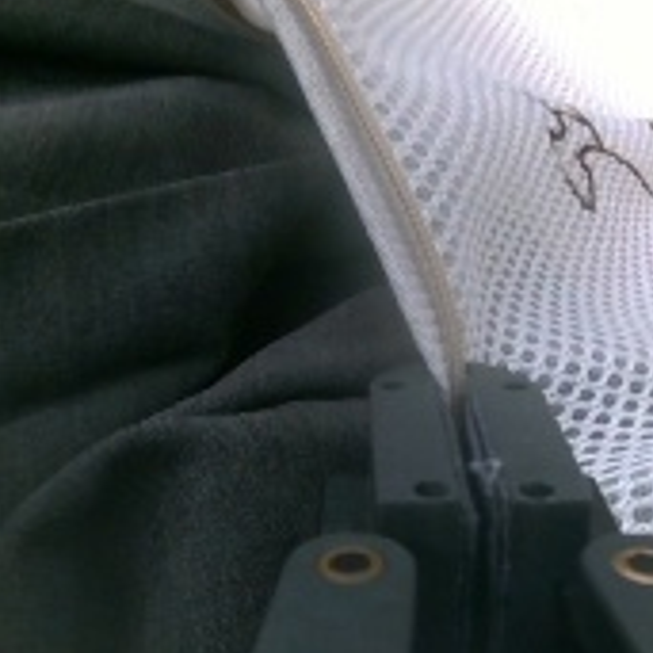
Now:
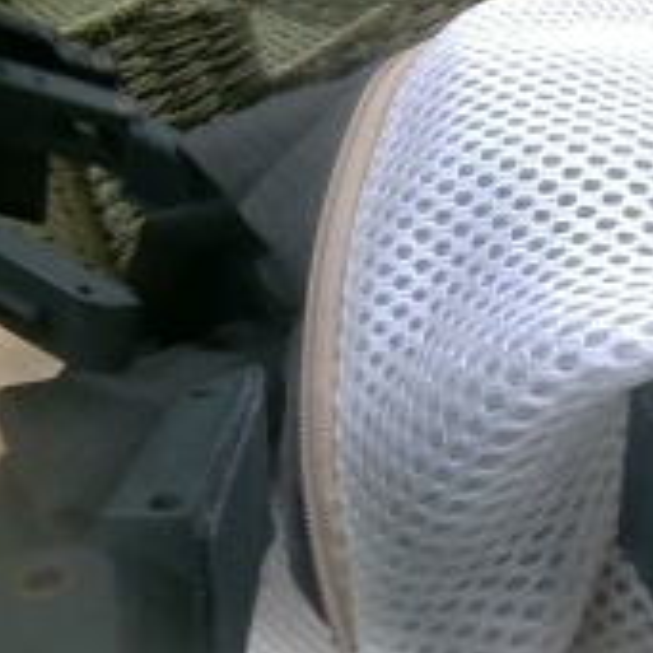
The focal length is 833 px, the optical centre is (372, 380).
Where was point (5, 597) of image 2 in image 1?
on the gripper
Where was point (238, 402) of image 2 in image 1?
on the gripper
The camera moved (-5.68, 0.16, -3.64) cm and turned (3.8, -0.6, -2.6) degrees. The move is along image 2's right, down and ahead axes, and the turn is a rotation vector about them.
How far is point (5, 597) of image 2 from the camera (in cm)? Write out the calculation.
Same point in image 1: it moves with the camera, so can't triangulate
Depth by eye ≈ 6.3 cm
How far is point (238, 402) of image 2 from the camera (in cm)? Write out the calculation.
Same point in image 1: it moves with the camera, so can't triangulate
Depth by eye ≈ 9.2 cm
